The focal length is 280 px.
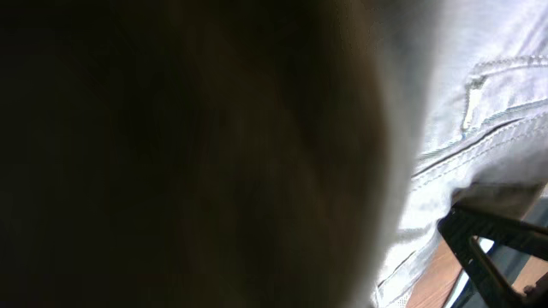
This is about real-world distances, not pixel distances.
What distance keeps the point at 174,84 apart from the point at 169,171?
24 mm

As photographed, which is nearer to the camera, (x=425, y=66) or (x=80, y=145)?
(x=80, y=145)

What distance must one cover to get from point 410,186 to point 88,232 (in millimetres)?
156

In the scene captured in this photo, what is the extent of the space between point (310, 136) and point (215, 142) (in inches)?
1.45

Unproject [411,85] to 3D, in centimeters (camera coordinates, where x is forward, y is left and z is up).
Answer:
(12.5, -6.2, 3.1)

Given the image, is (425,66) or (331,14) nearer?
(331,14)

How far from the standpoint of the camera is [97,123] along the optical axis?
2.57 inches

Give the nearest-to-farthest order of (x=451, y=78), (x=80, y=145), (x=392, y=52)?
1. (x=80, y=145)
2. (x=392, y=52)
3. (x=451, y=78)

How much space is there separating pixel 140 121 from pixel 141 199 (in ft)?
0.07

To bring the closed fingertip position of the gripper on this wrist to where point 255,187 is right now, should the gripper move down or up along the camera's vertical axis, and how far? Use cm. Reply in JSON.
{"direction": "up", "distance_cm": 2.2}

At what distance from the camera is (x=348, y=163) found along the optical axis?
122 mm

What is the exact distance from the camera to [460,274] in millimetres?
334

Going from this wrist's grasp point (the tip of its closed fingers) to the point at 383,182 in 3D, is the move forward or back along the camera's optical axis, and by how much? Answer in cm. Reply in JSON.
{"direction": "forward", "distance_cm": 4.9}

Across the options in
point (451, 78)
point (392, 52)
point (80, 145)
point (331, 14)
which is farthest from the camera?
point (451, 78)

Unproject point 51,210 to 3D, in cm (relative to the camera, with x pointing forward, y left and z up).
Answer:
(6.5, 5.3, -1.3)

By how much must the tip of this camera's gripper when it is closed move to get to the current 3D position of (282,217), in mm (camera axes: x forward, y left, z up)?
(12, -4, 10)

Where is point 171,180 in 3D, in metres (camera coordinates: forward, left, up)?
(0.080, 0.030, -0.008)

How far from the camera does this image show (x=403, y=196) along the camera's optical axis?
0.531 ft

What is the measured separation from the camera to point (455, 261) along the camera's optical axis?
11.84 inches

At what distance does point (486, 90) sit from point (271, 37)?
0.15m

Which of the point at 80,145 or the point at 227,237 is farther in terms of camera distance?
the point at 227,237

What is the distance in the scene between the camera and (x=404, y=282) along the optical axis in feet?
0.74

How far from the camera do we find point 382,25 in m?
0.10

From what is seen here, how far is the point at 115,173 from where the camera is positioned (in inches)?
2.79

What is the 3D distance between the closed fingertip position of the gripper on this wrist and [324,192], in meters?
0.04

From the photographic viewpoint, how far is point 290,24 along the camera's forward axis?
0.08 m

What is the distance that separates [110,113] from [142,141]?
1.0 centimetres
